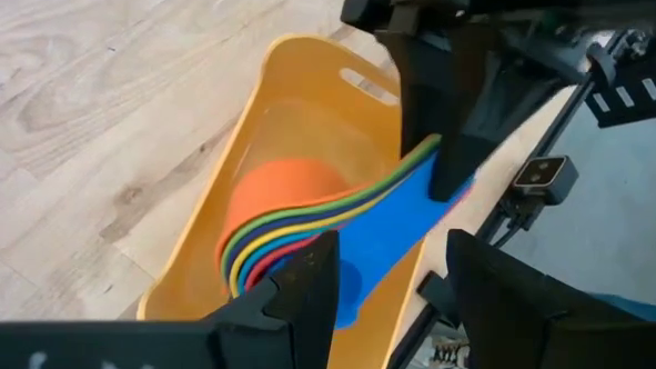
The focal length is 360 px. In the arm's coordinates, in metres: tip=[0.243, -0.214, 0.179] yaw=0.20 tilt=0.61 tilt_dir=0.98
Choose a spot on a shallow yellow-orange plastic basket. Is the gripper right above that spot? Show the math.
Shallow yellow-orange plastic basket: at (272, 106)
Where the gripper would land: (263, 226)
Offset right in the image ≈ 0.006 m
Offset up in the image ≈ 0.094 m
Image right, in the arm's axes = (cos(yaw), sin(yaw)) = (cos(0.20), sin(0.20)) = (0.980, 0.199)
Image up, in the arm's axes = (-sin(yaw), cos(yaw)) = (-0.199, 0.980)
Move = offset right × image right + offset up × image up = 0.006 × (0.980, 0.199) + 0.094 × (-0.199, 0.980) = (-0.013, 0.093) m
Target = tip + move = (0.243, -0.214) + (-0.013, 0.093) = (0.230, -0.121) m
Distance to move = √((-0.013)² + 0.093²) = 0.094 m
Lined up (within 0.02 m)? 0.094 ≥ 0.02, so no
